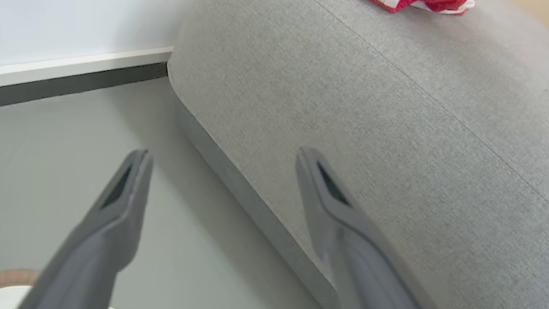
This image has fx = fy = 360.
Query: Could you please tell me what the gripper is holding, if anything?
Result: Nothing, it's empty.
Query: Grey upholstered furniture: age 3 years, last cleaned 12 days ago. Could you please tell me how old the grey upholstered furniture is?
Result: The grey upholstered furniture is 3 years old.
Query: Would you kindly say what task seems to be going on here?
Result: The task isn't clear, but the open gripper may be moving around near the furniture to pick something up.
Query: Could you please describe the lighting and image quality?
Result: The scene is brightly and softly lit, and the image is a little soft and low in resolution.
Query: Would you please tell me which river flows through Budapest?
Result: The Danube flows through Budapest.
Query: Distance of the seat near (403,130) relative to pixel (172,178) (cm)?
Result: 35 cm
Query: Based on this photo, what's the distance between pixel (352,281) and pixel (484,299) (cm)?
Result: 34 cm
Query: How much distance separates the camera from the seat near (403,130) (cm)?
Result: 35 cm
Query: Compute the depth of pixel (172,178) in camera coordinates. I need it in cm.
Result: 55 cm
